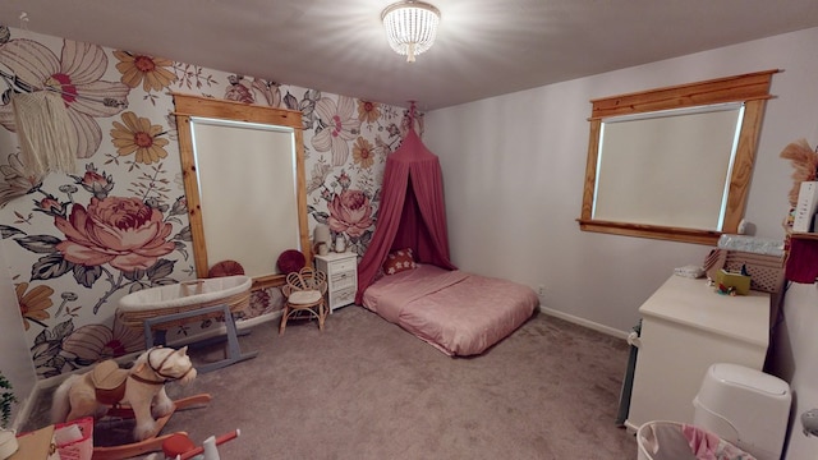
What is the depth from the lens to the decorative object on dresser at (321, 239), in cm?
339.1
